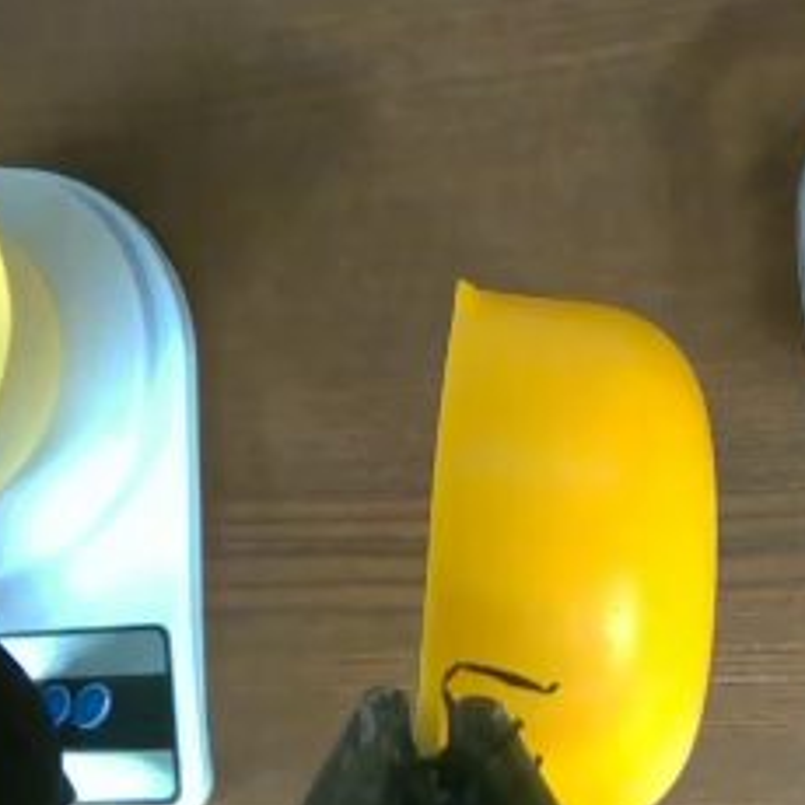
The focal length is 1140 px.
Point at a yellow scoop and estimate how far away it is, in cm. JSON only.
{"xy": [572, 516], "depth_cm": 11.2}
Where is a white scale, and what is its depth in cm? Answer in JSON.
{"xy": [68, 561], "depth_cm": 36.8}
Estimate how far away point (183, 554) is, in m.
0.361
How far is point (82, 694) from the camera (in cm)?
36.1
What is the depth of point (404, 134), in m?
0.399
